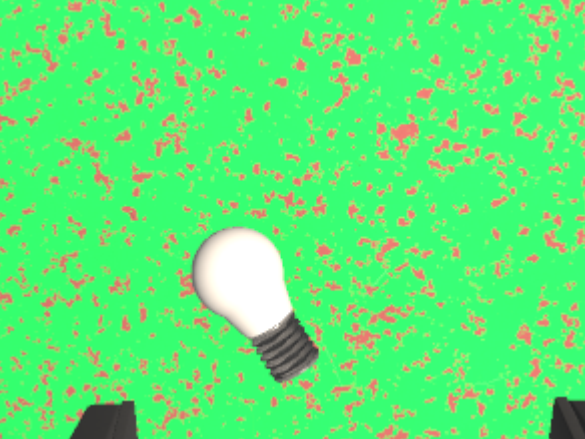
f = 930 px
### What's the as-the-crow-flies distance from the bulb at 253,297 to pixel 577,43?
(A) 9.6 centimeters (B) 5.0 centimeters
A

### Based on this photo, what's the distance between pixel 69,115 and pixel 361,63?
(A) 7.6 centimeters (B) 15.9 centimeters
A

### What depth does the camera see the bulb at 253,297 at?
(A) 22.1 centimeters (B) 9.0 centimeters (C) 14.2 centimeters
A

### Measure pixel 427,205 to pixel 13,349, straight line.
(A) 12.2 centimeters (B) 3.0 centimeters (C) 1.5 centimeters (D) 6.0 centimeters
A

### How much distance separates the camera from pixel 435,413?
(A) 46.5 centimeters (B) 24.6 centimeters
B

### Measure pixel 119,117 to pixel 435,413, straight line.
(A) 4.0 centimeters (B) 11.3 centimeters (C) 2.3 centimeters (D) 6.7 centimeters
B

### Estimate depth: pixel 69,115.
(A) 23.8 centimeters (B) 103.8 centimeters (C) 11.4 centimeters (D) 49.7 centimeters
A

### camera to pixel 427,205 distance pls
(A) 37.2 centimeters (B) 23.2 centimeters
B

